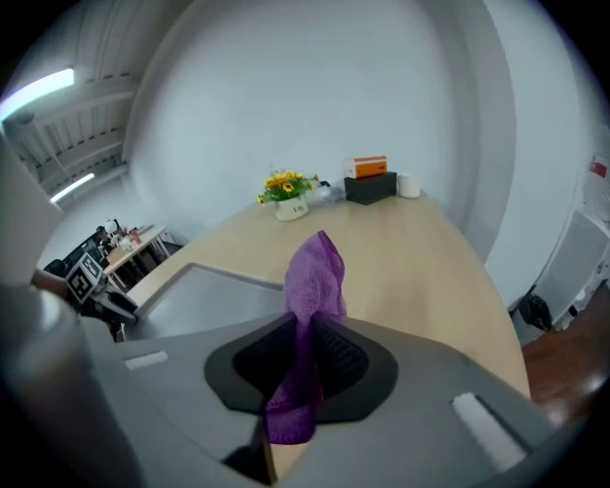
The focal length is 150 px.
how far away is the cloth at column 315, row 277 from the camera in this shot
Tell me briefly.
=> 113 mm from the camera.
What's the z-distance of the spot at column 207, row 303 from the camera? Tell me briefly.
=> About 247 mm from the camera.
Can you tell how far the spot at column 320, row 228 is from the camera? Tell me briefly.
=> That's 438 mm.
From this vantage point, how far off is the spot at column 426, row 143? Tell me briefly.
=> It's about 472 mm away.
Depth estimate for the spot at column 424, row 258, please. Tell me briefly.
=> Looks like 240 mm.
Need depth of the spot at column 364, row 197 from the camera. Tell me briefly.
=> 510 mm, roughly.
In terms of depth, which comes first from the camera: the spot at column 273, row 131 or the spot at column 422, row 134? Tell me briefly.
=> The closer one is the spot at column 422, row 134.
